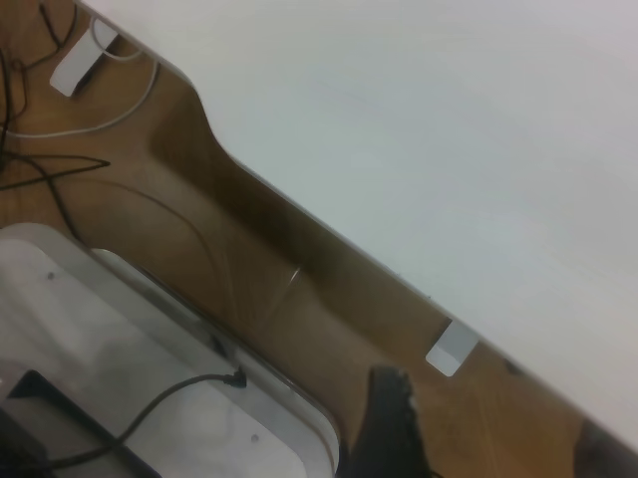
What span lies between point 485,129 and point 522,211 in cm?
5.4

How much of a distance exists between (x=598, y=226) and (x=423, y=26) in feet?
0.53

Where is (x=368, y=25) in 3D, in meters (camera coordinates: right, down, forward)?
(0.034, -0.137, 0.381)

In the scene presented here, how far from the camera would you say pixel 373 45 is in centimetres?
37.9

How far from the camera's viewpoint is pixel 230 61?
38.5cm

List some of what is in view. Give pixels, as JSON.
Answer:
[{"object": "small white tag", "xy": [452, 347]}]

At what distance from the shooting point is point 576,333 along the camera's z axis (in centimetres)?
34.9

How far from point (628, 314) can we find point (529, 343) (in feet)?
0.19

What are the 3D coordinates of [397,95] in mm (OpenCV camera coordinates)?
(51, -92, 373)

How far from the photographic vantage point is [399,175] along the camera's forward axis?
0.37m

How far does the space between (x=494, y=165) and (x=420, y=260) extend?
0.07 meters

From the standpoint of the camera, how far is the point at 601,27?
37.1 centimetres

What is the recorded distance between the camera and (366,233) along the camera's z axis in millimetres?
362

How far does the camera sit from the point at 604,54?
14.53 inches

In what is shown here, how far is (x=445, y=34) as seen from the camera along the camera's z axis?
377 mm
